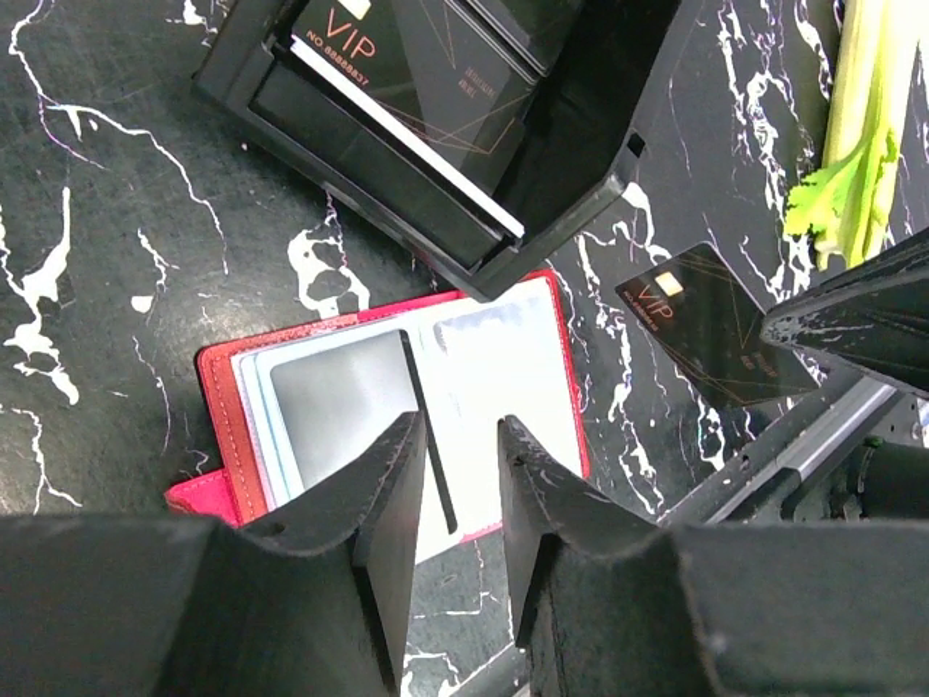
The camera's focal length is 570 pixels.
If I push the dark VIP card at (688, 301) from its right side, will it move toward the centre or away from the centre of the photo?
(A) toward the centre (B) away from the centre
(A)
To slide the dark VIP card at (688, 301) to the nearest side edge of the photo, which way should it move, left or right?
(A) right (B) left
(A)
